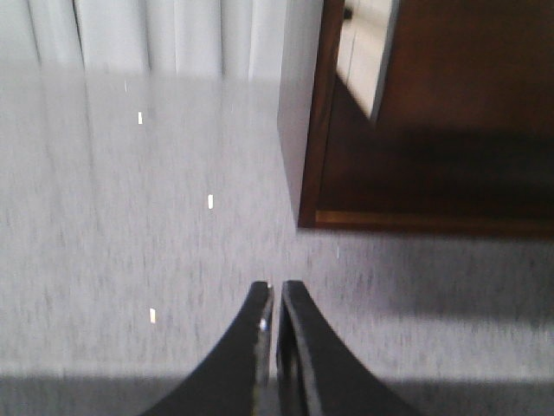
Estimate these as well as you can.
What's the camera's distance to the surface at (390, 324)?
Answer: 22.8 cm
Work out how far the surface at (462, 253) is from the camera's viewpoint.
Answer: 29.1 cm
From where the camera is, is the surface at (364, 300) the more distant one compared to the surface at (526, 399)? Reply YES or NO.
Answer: YES
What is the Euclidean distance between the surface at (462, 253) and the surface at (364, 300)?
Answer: 9.2 cm
